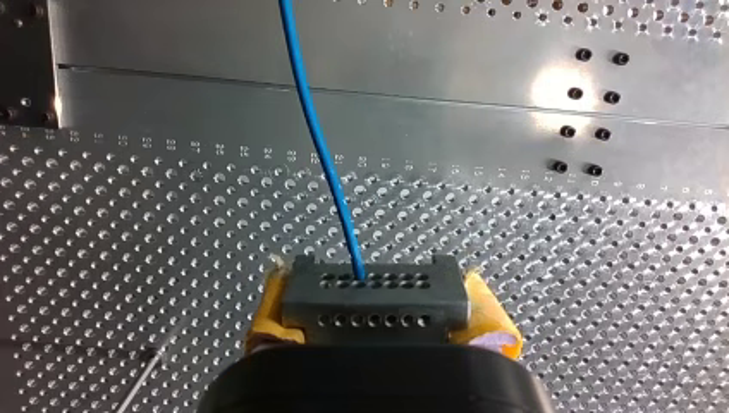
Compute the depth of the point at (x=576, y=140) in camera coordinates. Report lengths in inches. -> 17.1
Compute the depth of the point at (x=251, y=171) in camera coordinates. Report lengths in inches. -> 17.3
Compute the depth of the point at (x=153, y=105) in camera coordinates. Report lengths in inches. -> 16.7
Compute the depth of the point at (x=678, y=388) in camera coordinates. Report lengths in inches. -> 20.1
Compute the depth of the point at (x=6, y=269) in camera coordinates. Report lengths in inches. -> 18.4
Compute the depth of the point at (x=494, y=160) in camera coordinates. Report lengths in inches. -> 17.3
